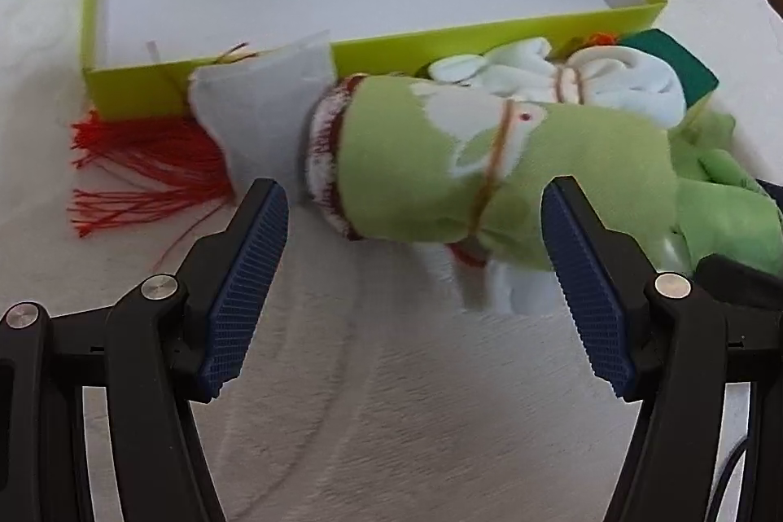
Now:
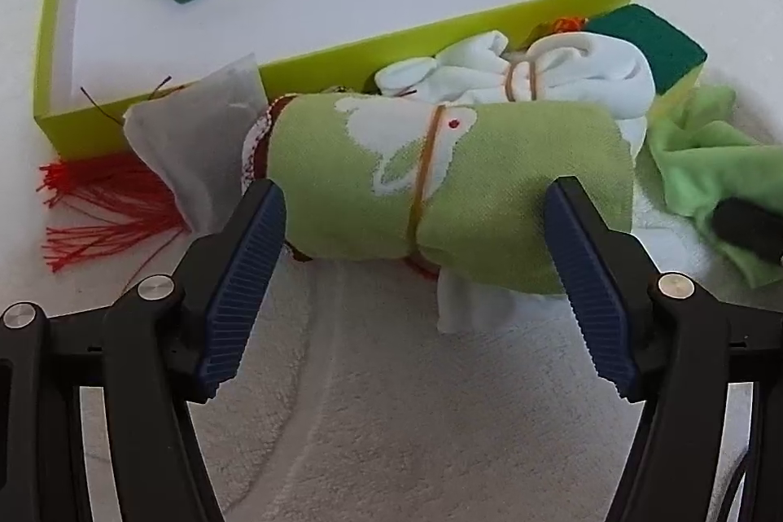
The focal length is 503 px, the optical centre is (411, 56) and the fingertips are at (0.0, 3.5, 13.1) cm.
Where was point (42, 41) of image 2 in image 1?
out of view
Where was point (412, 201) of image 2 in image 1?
[482, 185]
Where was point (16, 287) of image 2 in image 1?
[37, 248]
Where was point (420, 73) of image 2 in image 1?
[471, 69]
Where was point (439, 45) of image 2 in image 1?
[487, 45]
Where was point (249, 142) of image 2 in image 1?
[321, 116]
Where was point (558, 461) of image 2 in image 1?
[587, 442]
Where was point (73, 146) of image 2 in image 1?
[114, 106]
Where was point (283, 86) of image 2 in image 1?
[349, 66]
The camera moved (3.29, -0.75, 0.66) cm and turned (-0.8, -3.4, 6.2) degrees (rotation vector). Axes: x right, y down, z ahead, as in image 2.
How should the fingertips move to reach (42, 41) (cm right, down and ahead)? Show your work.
In image 1: out of view, so can't triangulate
Depth by eye ≈ 16.0 cm
Right of the camera ≈ -14.6 cm
Down from the camera ≈ -0.6 cm
Offset = (right, down, depth) - fingertips = (-14.6, -0.6, 16.0) - (0.0, 3.5, 13.1) = (-14.6, -4.1, 2.9) cm
Between the fingers? no
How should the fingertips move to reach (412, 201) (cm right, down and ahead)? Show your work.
In image 1: (482, 185)
Lens distortion: small
Without the rotation = (482, 185) rotated by (0.8, 3.4, -6.2) degrees = (526, 169)
Parallax in x = 526 - 412 = 114 px
Pixels from centre = 526 - 411 = 115 px
Depth = (focal length · move right - pixels from centre · move ahead) / parallax = (503 · 3.29 - 115 · 0.66) / 114 = (1654.87 - 75.9) / 114 = 1578.97 / 114 = 13.9 cm
Right of the camera = (x - centre x) · depth / focal length = (412 - 411) · 13.9 / 503 = 0.0 cm
Down from the camera = (y - centre y) · depth / focal length = (201 - 56) · 13.9 / 503 = 4.0 cm
Offset = (right, down, depth) - fingertips = (0.0, 4.0, 13.9) - (0.0, 3.5, 13.1) = (0.0, 0.5, 0.8) cm
Between the fingers? maybe
